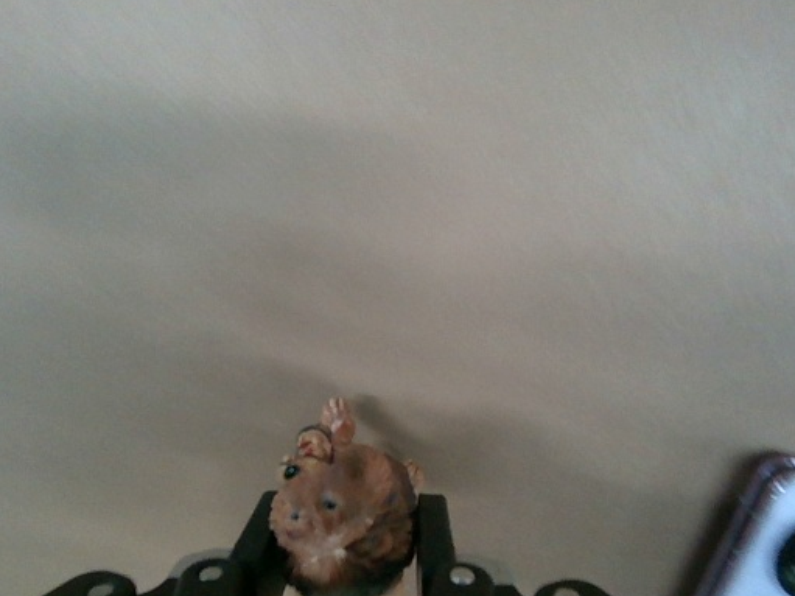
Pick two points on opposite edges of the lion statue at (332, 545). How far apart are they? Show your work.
True size ≈ 3.0 cm
Edges: (276, 544), (413, 547)
Size in the image = √((413 − 276)² + (547 − 544)²) = 137 px
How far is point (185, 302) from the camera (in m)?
0.197
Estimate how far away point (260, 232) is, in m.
0.187
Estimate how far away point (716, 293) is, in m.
0.170
